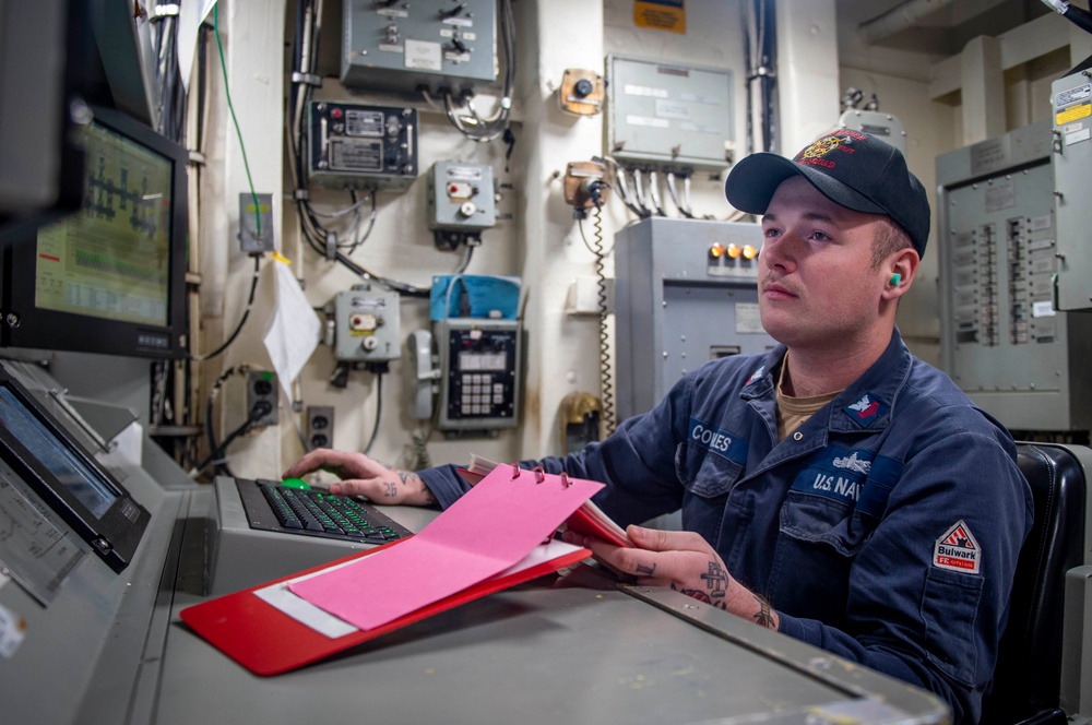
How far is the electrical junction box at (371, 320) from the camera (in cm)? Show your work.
Edges: (367, 286), (367, 362)
Physical size ≈ 25.4 cm
Size in the image = 362 − 286 = 76 px
Focal length ≈ 730 px
Depth = focal length × physical size / size in the image = 730 × 25.4 / 76 = 244.0 cm
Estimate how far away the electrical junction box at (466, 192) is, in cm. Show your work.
Edges: (462, 162), (462, 231)
Physical size ≈ 24.2 cm
Size in the image = 231 − 162 = 69 px
Depth = focal length × physical size / size in the image = 730 × 24.2 / 69 = 256.0 cm
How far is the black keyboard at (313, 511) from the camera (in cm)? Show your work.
Edges: (244, 512), (411, 532)
Physical size ≈ 22.1 cm
Size in the image = √((411 − 244)² + (532 − 512)²) = 168 px
Depth = focal length × physical size / size in the image = 730 × 22.1 / 168 = 96.0 cm
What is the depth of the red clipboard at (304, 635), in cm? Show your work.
Edges: (226, 656), (575, 545)
Physical size ≈ 29.8 cm
Size in the image = √((575 − 226)² + (656 − 545)²) = 366 px
Depth = focal length × physical size / size in the image = 730 × 29.8 / 366 = 59.4 cm
